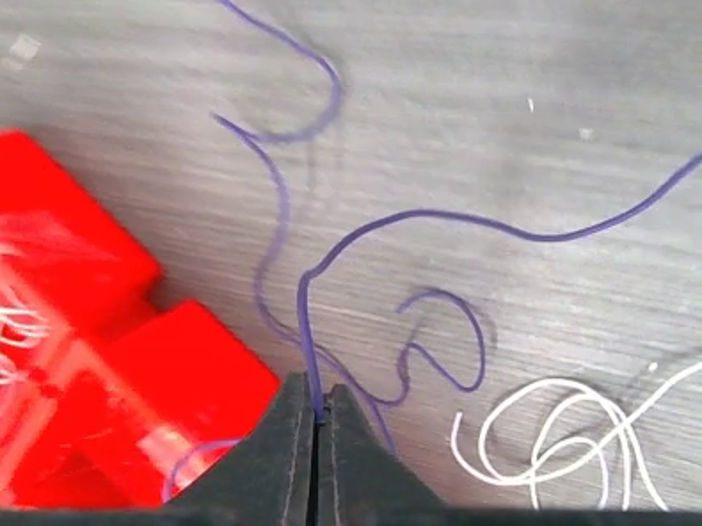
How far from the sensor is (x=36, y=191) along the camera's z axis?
1.016 ft

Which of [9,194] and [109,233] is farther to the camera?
[109,233]

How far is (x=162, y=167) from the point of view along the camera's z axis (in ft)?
1.04

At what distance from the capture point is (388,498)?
83 millimetres

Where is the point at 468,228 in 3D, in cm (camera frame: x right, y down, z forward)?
(4.5, -1.3, 27.4)

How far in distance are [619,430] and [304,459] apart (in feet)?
0.68

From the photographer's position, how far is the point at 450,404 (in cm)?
30.0

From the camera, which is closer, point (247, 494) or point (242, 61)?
point (247, 494)

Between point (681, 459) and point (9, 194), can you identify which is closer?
point (681, 459)

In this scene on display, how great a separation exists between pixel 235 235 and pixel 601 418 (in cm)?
17.4

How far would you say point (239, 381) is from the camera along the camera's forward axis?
310 mm

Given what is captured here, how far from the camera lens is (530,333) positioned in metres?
0.28

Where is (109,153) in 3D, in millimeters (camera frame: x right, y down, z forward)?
(-113, -51, 326)

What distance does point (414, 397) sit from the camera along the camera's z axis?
30.6 centimetres

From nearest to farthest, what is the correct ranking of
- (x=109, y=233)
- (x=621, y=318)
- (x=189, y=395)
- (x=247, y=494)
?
(x=247, y=494), (x=621, y=318), (x=189, y=395), (x=109, y=233)

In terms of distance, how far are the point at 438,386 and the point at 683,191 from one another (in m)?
0.12

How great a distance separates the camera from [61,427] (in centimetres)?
31.2

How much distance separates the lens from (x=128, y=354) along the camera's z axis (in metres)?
0.28

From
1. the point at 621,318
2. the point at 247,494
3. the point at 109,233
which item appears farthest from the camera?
the point at 109,233

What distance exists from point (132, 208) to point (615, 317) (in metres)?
0.22

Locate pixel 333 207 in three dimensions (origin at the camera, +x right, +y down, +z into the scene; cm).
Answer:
(-0.8, -2.3, 29.3)

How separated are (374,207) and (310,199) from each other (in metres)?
0.03

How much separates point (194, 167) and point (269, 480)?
0.24m
